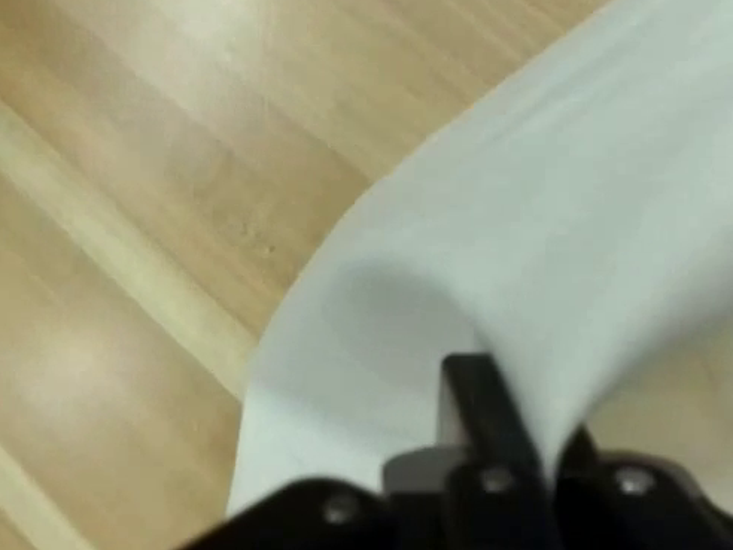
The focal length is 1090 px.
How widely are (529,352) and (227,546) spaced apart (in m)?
0.062

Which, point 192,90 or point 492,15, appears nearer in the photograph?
point 492,15

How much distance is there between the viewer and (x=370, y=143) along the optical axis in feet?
1.333

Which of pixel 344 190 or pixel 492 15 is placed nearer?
pixel 492 15

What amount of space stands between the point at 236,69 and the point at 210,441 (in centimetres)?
15.2

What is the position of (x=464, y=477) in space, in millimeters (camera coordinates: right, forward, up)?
(11, 128, -24)

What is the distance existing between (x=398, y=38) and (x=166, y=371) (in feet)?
0.557

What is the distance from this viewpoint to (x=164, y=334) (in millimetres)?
457

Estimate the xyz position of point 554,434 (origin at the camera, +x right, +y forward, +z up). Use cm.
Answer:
(2.4, 14.2, -2.1)

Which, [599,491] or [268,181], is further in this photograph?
[268,181]

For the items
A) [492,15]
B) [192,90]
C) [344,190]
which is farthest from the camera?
[192,90]

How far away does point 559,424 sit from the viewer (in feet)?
0.472

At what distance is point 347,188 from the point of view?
41.2 cm

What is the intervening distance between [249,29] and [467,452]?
1.031 feet

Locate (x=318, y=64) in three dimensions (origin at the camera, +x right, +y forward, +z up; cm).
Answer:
(-1.9, 41.4, 7.9)

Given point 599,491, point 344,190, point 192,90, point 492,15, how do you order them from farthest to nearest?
point 192,90
point 344,190
point 492,15
point 599,491

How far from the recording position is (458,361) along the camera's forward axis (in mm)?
164

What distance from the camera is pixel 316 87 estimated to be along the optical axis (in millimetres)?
415

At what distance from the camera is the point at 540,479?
0.129 m

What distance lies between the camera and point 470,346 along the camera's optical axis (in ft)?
0.545

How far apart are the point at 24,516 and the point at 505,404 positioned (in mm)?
407

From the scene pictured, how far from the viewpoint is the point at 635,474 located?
129 millimetres

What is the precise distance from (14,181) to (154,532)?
170mm
